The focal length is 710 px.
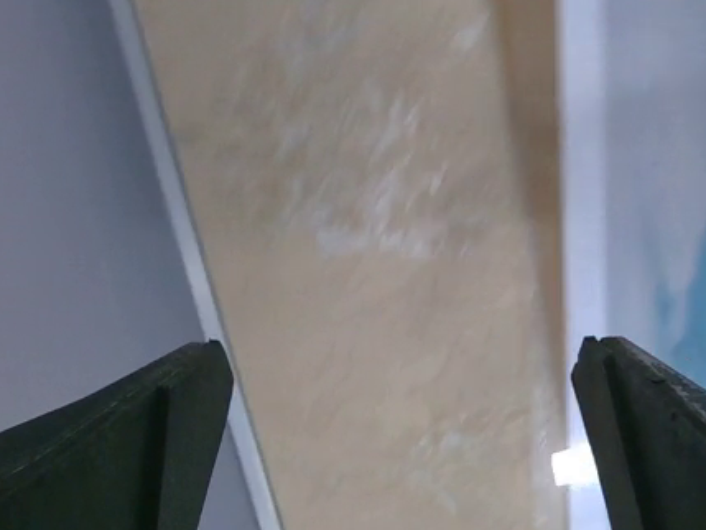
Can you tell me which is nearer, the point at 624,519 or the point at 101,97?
the point at 624,519

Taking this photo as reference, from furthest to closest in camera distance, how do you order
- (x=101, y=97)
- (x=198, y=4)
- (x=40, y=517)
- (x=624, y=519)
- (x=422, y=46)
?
(x=101, y=97), (x=198, y=4), (x=422, y=46), (x=624, y=519), (x=40, y=517)

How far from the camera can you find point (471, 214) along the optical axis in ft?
0.86

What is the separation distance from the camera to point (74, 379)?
1.118 feet

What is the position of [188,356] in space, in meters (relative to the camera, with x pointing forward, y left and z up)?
(0.135, 0.029, -0.016)

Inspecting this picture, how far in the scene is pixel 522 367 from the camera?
0.27m

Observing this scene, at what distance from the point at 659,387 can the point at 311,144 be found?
19.8 cm

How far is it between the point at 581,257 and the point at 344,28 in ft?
0.41

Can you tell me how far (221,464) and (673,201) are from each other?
0.22 m

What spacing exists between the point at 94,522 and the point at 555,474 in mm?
212

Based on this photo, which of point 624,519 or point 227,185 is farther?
point 227,185

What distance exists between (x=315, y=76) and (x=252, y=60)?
0.090 ft

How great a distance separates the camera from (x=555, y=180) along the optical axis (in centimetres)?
25.0

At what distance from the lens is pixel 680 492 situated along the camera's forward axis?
0.10 meters

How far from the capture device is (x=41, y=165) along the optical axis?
0.32 metres

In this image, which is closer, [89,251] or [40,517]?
[40,517]

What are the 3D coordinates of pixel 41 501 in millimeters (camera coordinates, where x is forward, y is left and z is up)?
(86, 35, -26)

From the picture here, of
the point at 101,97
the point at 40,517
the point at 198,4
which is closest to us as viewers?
the point at 40,517

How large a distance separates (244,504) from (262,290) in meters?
0.10

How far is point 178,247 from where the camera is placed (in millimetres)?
312

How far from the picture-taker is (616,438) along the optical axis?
0.13 metres

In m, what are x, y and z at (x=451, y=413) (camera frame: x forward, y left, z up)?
(0.282, -0.040, -0.059)

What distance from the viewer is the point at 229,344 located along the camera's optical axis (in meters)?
0.31
